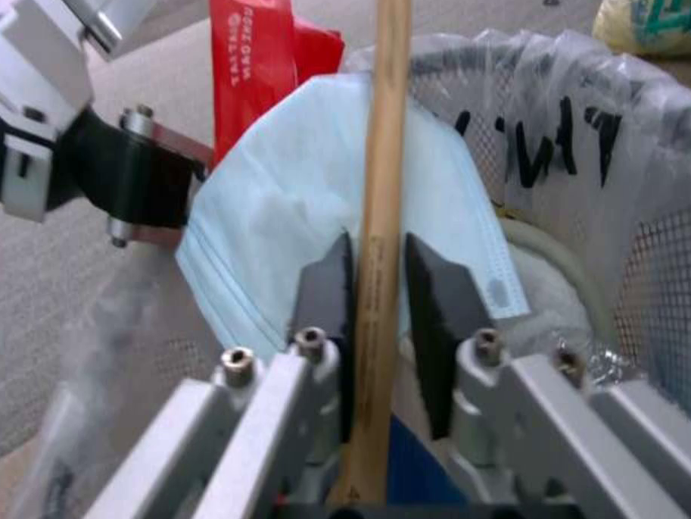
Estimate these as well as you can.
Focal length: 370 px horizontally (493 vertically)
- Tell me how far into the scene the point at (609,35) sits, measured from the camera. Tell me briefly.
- Depth: 853 mm.
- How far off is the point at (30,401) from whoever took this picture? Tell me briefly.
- I'd say 650 mm.
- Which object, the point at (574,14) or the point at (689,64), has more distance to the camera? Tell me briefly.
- It's the point at (574,14).
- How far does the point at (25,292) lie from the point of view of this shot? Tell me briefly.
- Close to 852 mm.
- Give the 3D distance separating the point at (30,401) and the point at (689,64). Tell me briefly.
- It's about 1385 mm.
